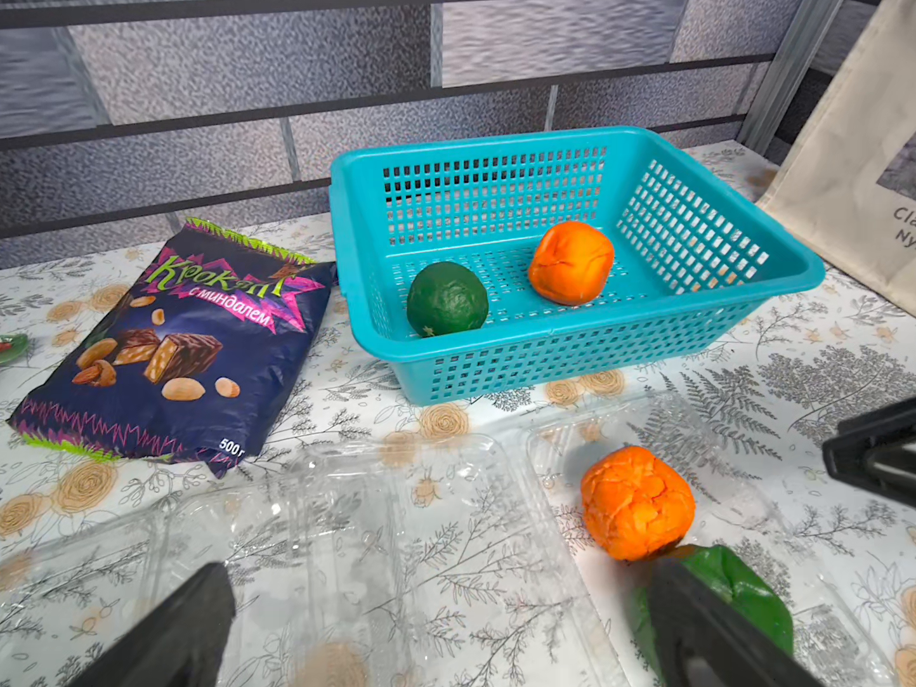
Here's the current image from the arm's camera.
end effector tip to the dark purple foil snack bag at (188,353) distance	28.2 centimetres.
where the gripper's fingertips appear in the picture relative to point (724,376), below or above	Below.
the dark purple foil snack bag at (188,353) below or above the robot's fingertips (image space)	Above.
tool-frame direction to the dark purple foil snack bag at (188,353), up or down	Down.
